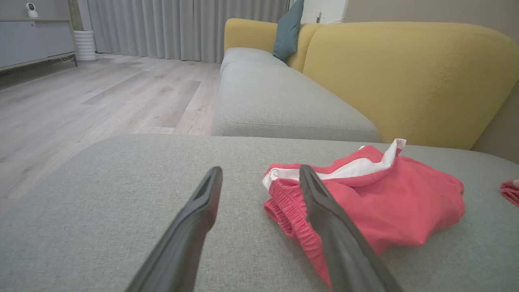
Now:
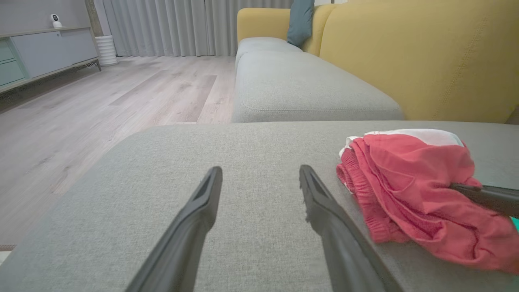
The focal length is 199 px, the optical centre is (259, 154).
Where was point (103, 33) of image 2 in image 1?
[83, 28]
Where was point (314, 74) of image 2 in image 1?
[296, 90]
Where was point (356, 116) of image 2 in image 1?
[334, 135]
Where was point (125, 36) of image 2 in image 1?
[107, 33]
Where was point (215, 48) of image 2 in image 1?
[201, 54]
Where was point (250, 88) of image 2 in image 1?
[232, 99]
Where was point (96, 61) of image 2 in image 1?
[73, 55]
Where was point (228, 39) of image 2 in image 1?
[215, 46]
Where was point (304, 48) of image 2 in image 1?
[288, 63]
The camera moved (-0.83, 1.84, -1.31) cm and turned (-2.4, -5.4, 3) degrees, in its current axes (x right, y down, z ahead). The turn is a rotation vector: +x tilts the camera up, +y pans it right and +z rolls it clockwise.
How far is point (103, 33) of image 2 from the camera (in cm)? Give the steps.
In image 1: (83, 28)
Lens distortion: too large to triangulate
Depth by eye: about 264.8 cm
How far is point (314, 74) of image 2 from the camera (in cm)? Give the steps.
In image 1: (296, 90)
Lens distortion: small
With the camera's turn undone = (296, 90) rotated by (2.4, 5.4, -3) degrees = (313, 77)
Disparity in y = 77 - 74 = 3 px, too small to triangulate
Depth by eye: about 79.0 cm
